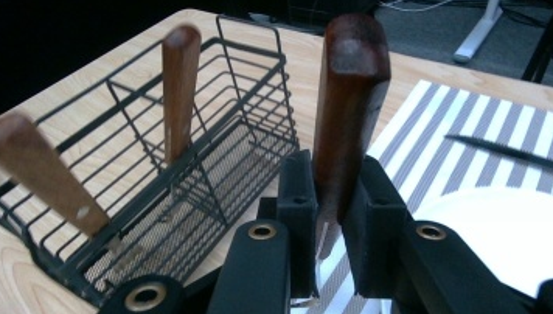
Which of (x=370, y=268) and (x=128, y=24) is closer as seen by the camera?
(x=370, y=268)

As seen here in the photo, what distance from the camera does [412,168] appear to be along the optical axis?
32.7 cm

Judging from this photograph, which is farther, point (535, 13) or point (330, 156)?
point (535, 13)

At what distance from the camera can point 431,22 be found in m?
1.666

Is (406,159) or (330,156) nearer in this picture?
(330,156)

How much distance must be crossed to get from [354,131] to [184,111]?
123 millimetres

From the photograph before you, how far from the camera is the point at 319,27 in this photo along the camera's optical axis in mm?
1645

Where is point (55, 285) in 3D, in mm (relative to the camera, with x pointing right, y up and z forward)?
(-195, -114, 304)

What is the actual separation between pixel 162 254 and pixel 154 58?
377 mm

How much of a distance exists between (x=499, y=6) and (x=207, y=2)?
1.427m

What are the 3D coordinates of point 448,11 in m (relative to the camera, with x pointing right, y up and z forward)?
(0.892, 0.754, 1.716)

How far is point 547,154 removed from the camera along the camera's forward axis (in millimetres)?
311

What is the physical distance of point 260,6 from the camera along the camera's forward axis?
1.613 m

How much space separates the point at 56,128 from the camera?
0.473 meters

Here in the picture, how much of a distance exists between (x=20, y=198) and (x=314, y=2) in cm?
149.4

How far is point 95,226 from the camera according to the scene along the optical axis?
0.173 m

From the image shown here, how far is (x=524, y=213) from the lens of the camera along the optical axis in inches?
10.30

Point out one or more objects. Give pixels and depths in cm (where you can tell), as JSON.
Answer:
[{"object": "black wire rack", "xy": [198, 173]}, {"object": "brown handle", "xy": [348, 111], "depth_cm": 6.6}, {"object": "wooden-handled knife", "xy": [539, 163], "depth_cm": 30.1}, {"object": "white plate", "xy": [524, 243], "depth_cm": 25.3}]
